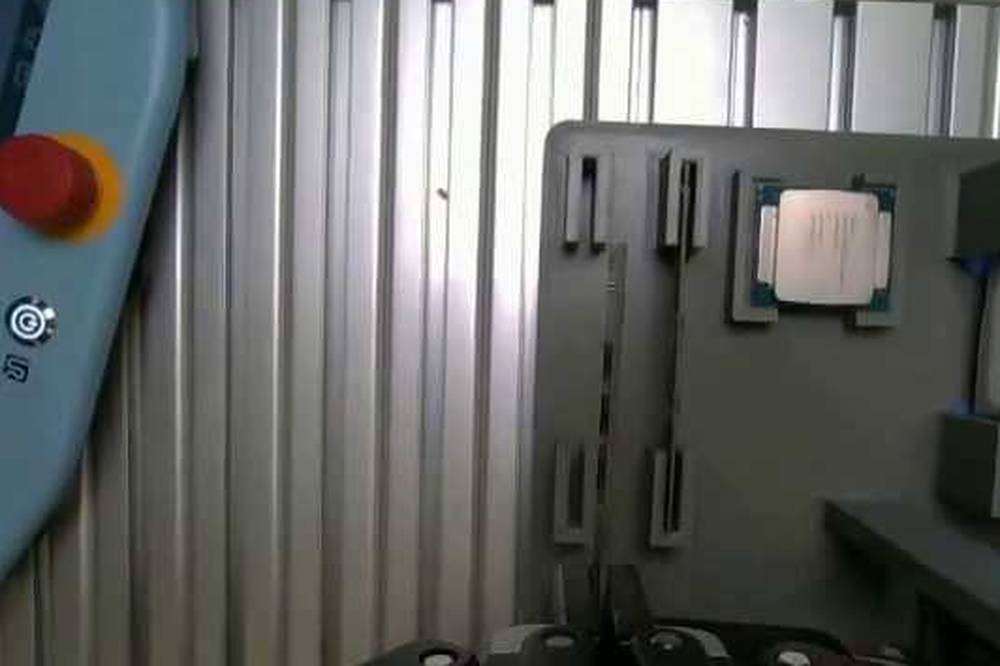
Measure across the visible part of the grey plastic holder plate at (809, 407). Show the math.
Physical size: about 17.1 cm
Opposite edges: (537, 365), (966, 393)
Size in the image = sqrt((966 - 537)^2 + (393 - 365)^2) = 430 px
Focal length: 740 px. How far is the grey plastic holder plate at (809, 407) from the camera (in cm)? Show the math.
Distance from the camera = focal length * physical size / size in the image = 740 * 17.1 / 430 = 29.4 cm
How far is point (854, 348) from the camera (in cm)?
29.0
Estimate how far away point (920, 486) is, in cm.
29.4
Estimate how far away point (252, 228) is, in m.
0.297
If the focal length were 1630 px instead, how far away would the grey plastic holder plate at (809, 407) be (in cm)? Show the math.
Distance from the camera = focal length * physical size / size in the image = 1630 * 17.1 / 430 = 64.8 cm
